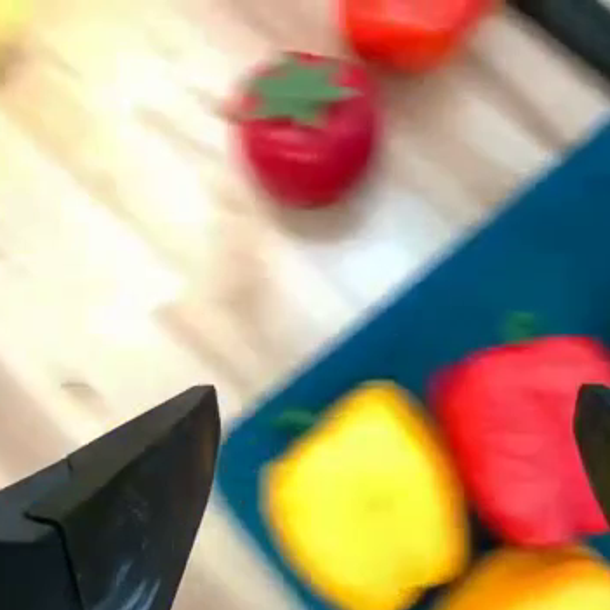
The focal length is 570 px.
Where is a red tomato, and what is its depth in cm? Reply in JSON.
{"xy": [310, 110], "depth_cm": 22.5}
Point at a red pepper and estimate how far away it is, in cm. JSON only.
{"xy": [503, 393], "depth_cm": 20.7}
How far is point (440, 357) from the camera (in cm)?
27.1
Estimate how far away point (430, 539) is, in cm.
19.8
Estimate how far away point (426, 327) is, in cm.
27.3
